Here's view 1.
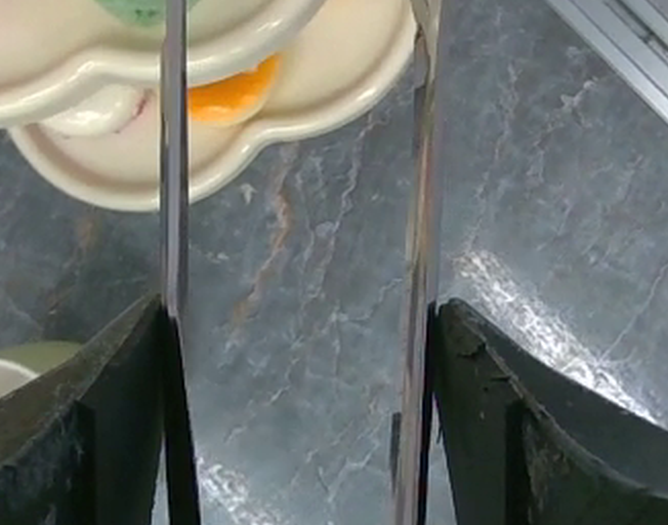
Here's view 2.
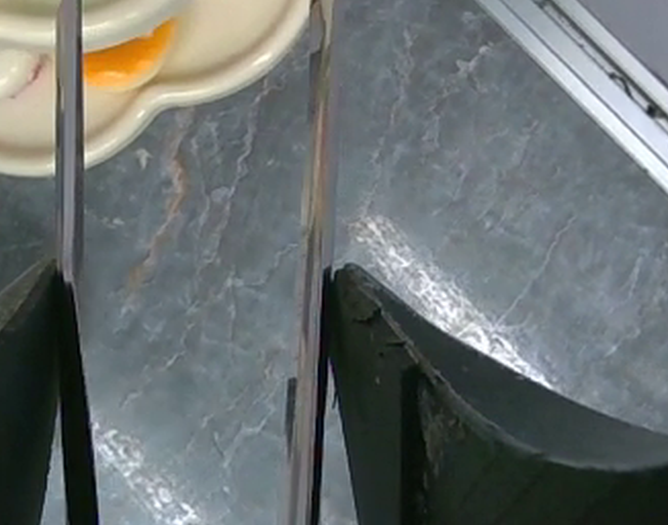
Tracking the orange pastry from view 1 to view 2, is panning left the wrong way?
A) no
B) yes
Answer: A
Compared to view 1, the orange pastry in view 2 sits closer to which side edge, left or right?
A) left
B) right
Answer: A
